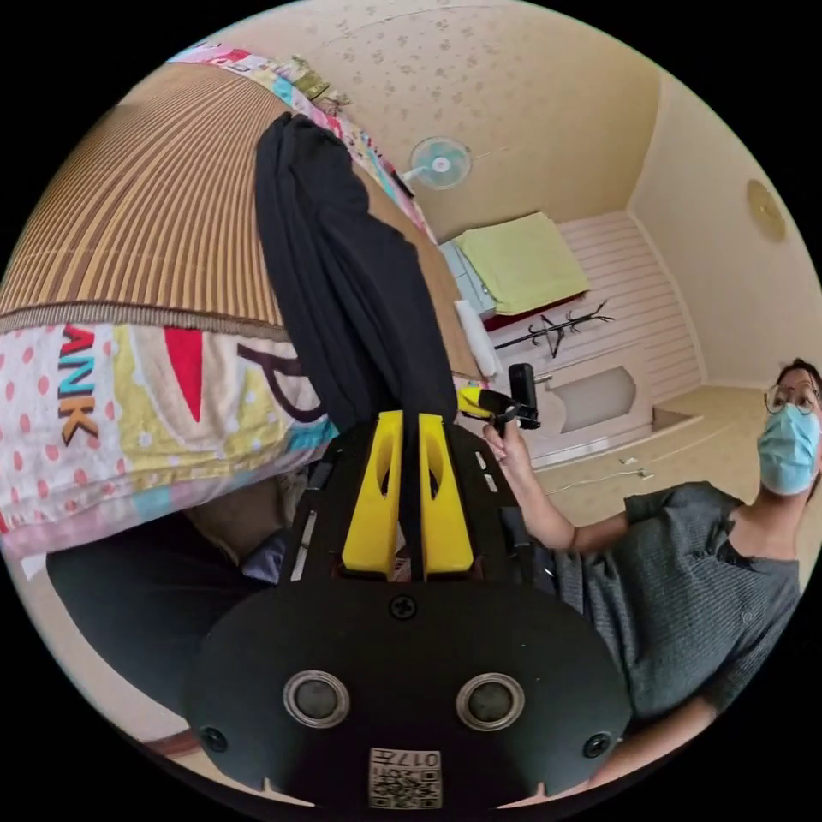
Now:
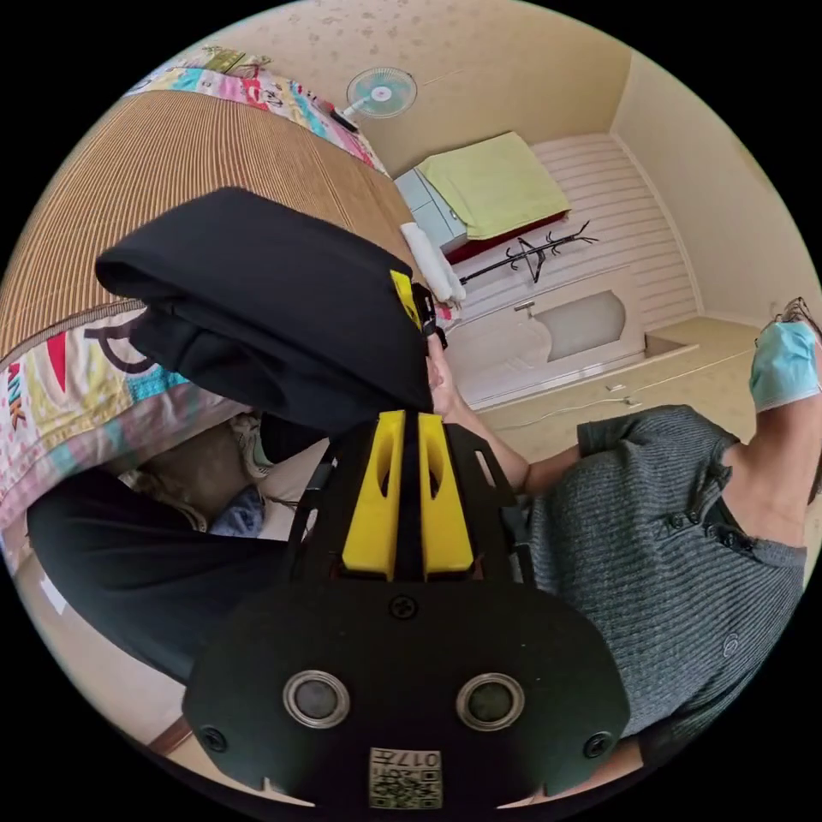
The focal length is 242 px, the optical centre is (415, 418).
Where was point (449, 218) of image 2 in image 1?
[480, 292]
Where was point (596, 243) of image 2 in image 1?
[611, 321]
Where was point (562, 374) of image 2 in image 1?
[573, 446]
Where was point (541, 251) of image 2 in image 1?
[561, 328]
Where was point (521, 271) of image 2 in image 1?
[541, 347]
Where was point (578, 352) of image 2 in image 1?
[590, 425]
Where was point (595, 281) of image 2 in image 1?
[608, 357]
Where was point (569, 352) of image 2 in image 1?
[582, 425]
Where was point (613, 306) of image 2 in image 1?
[624, 381]
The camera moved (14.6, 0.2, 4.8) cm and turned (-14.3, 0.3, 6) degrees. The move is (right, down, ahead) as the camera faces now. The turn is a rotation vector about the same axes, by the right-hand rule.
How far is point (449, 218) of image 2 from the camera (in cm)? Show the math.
Match in image 1: (480, 292)
Lens distortion: too large to triangulate
Estimated depth: about 142.2 cm
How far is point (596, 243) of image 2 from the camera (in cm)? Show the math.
Match in image 1: (611, 321)
Lens distortion: too large to triangulate
Estimated depth: about 126.6 cm
